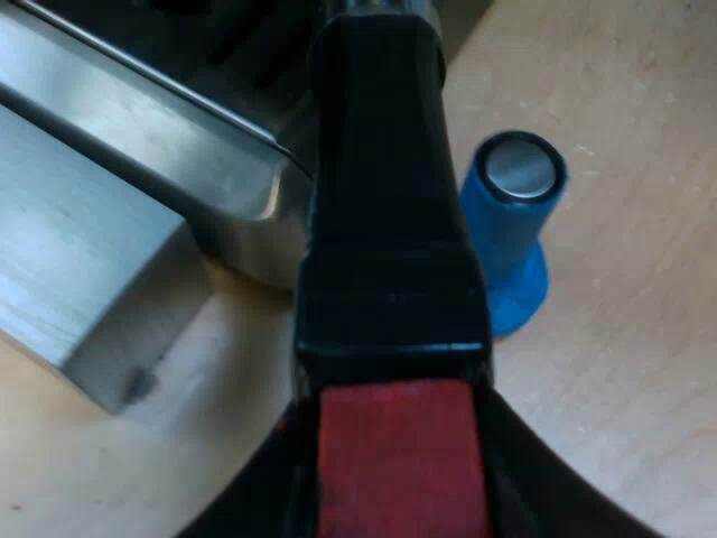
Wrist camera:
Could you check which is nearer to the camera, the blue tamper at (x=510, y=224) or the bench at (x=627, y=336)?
blue tamper

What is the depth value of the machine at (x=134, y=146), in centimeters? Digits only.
19.3

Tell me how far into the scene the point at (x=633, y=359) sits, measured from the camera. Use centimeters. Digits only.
23.3

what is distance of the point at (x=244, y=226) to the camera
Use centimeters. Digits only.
19.3

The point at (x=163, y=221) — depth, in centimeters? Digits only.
18.6

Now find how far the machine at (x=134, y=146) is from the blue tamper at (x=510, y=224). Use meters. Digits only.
0.107

